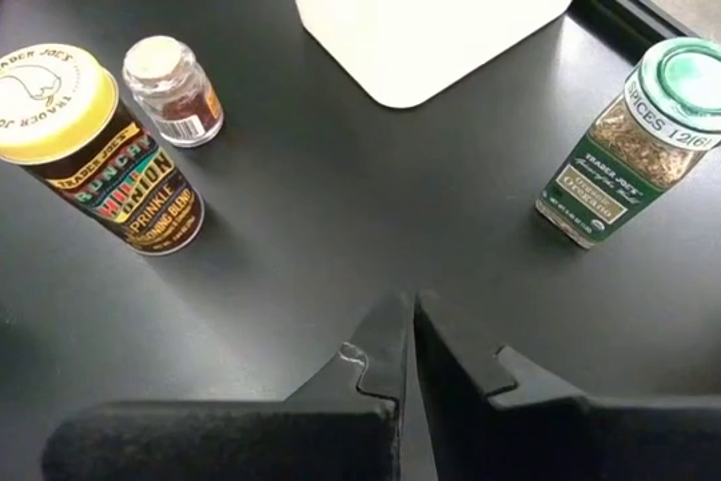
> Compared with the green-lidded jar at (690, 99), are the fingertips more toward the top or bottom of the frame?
bottom
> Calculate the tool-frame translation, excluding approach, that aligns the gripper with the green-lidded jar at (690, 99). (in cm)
10.4 right and 4.8 up
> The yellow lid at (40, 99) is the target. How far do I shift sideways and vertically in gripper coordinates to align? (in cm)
13.0 left and 4.8 up
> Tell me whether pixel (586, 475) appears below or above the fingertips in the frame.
below
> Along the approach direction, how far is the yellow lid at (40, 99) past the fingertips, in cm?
6.4
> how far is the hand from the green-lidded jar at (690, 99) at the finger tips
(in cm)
13.3
